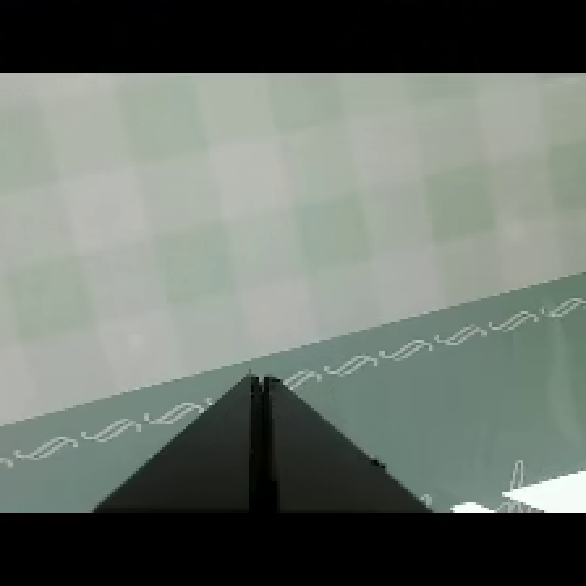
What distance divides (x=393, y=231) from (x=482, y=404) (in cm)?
12.1

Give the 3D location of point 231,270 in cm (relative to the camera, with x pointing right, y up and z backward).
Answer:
(-2.3, 1.8, -34.4)

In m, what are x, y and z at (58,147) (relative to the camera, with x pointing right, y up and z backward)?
(-0.109, 0.079, -0.319)

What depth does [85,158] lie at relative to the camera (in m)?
0.322

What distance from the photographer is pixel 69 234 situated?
325mm

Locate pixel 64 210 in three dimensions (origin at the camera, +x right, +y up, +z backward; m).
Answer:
(-0.108, 0.048, -0.324)

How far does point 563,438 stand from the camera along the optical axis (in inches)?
15.69

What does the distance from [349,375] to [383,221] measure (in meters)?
0.091

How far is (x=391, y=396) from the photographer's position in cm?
37.3

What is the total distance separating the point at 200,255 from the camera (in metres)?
0.340

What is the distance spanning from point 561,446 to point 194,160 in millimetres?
287

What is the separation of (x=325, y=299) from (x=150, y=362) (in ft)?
0.340

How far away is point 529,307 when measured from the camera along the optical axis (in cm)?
38.3

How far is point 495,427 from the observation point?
1.275 feet

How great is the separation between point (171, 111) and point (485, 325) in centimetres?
22.0

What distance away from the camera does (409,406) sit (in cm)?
37.6

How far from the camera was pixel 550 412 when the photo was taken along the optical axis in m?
0.395

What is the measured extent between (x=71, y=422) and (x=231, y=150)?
16.9 centimetres
